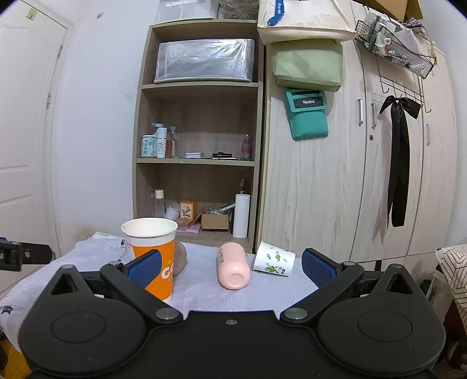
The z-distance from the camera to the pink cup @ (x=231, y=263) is 0.39 m.
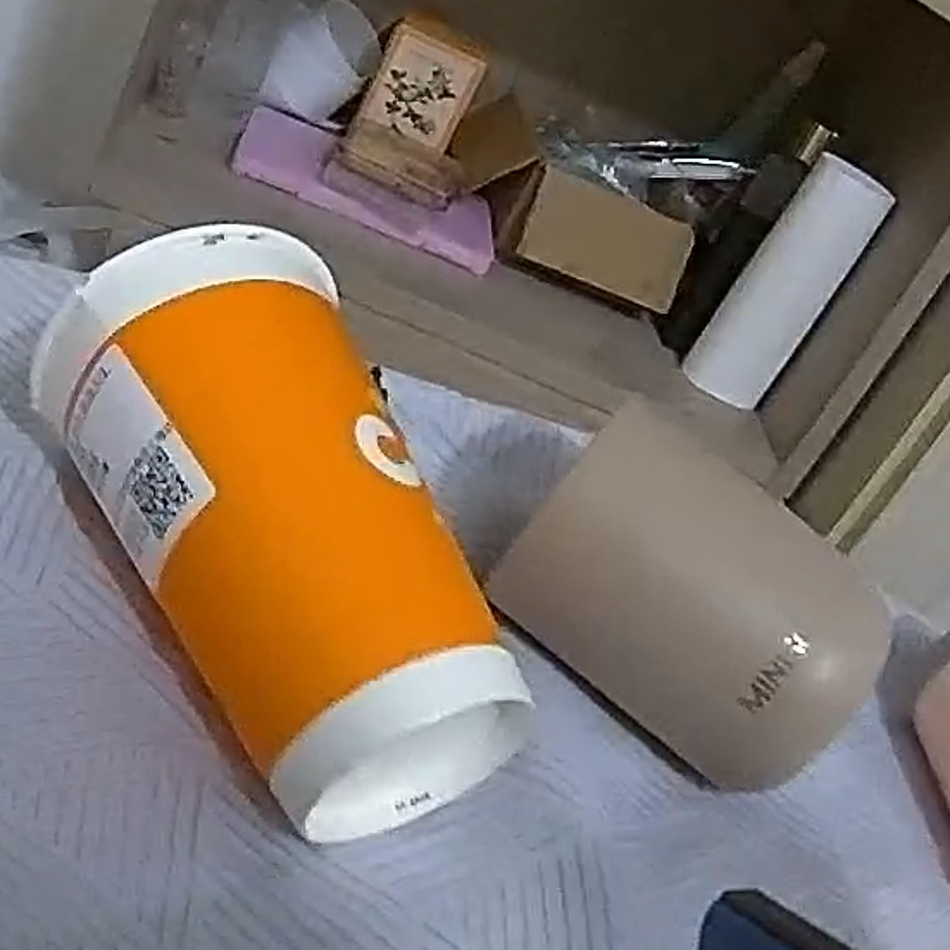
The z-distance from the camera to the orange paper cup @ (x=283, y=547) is 0.28 m.
